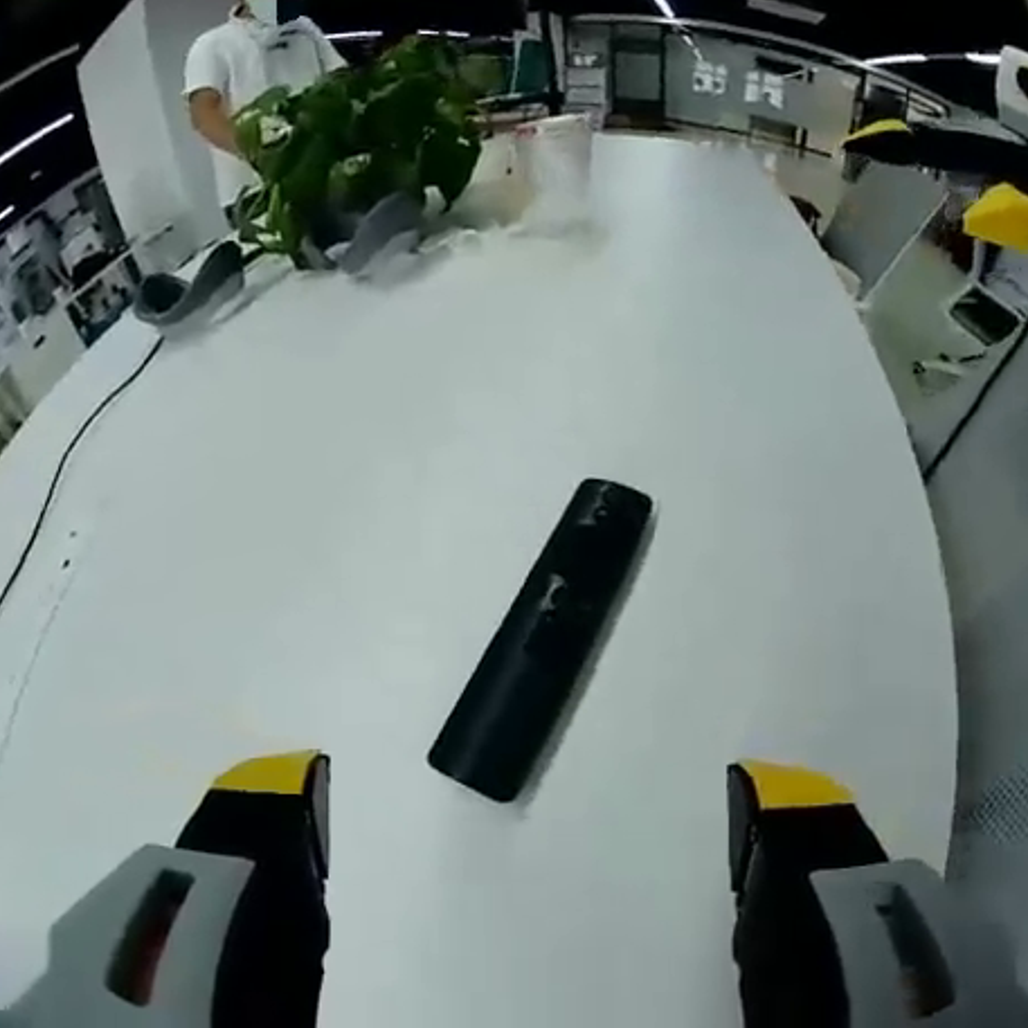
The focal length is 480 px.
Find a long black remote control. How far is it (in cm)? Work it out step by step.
Position in the image: (545, 635)
Opposite edges: (506, 614), (592, 660)
Apparent size = √((592 - 506)² + (660 - 614)²) = 98 px
True size ≈ 3.9 cm
Distance from the camera = focal length · true size / apparent size = 480 · 3.9 / 98 = 19.1 cm
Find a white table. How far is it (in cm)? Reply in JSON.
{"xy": [354, 466], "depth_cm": 26.6}
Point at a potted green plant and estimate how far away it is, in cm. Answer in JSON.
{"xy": [354, 140], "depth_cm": 35.9}
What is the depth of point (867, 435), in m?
0.258
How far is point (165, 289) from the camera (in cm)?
42.0
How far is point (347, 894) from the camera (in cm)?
13.6
